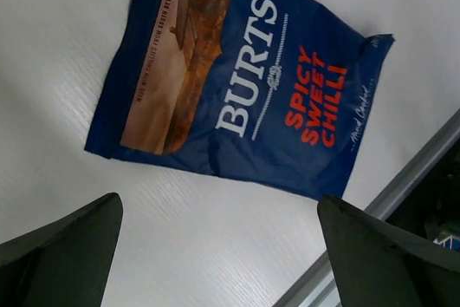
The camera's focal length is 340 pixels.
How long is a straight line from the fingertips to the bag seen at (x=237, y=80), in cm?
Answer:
7.4cm.
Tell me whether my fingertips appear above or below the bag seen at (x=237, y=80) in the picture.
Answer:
Below.
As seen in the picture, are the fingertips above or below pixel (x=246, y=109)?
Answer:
Below.
